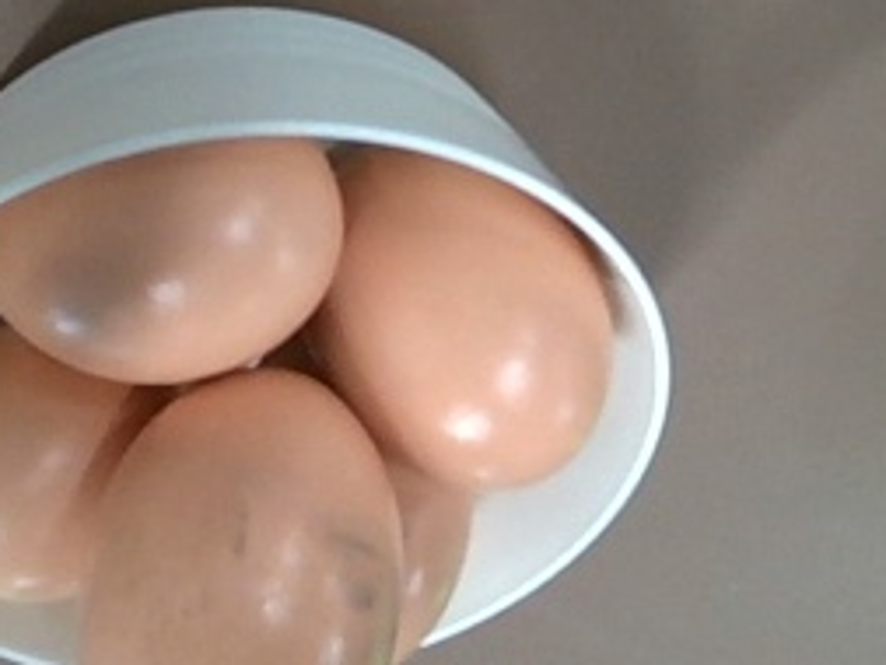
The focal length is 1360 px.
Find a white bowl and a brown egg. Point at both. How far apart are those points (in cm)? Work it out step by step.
White bowl: at (218, 75), depth: about 16.9 cm
Brown egg: at (243, 603), depth: about 16.8 cm
Gap in the image plane: about 6.6 cm
Depth gap = 16.9 - 16.8 = 0.1 cm
Straight-line distance = sqrt(gap in the image plane^2 + depth gap^2) = sqrt(6.6^2 + 0.1^2) = 6.6 cm
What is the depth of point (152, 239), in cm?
16.3
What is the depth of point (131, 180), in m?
0.16
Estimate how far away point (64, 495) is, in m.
0.19
